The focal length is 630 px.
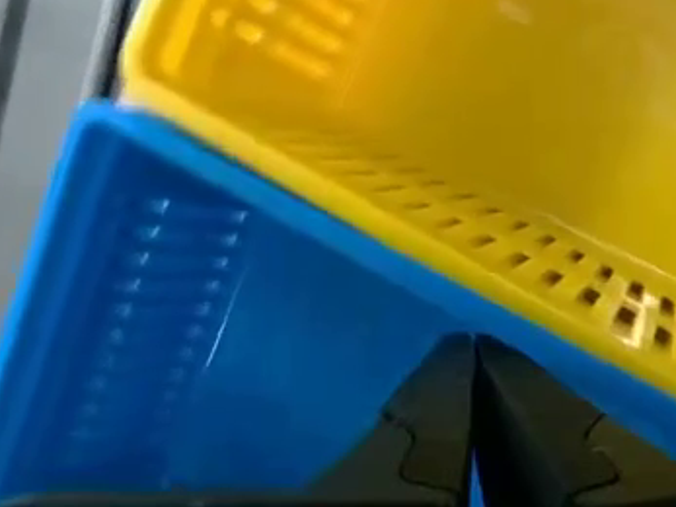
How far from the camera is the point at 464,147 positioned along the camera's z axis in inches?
7.94

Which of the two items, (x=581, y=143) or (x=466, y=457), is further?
(x=581, y=143)

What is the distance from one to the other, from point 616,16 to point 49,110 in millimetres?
1596

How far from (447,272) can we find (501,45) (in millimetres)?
109

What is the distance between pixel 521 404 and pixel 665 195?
0.429 feet

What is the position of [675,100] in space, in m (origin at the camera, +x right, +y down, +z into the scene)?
(0.099, -0.045, 0.174)

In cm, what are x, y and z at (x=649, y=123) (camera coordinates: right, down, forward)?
(9.3, -3.9, 17.7)

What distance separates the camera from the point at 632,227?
0.180 m

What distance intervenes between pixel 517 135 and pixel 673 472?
5.98 inches

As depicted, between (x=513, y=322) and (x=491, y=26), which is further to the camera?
(x=491, y=26)

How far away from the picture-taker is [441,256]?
0.394 feet

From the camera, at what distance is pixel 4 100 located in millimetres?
1637

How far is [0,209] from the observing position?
64.65 inches

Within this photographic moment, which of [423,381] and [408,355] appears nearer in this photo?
[423,381]

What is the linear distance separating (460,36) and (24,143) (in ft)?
5.293

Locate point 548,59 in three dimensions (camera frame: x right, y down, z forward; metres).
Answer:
(0.066, -0.061, 0.190)

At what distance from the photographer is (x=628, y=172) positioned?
0.180 meters

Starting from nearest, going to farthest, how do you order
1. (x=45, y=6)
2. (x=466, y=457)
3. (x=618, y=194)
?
(x=466, y=457)
(x=618, y=194)
(x=45, y=6)

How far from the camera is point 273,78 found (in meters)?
0.189

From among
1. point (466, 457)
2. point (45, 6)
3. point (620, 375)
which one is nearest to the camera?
point (466, 457)

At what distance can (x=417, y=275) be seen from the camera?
121mm

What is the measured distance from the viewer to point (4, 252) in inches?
64.54
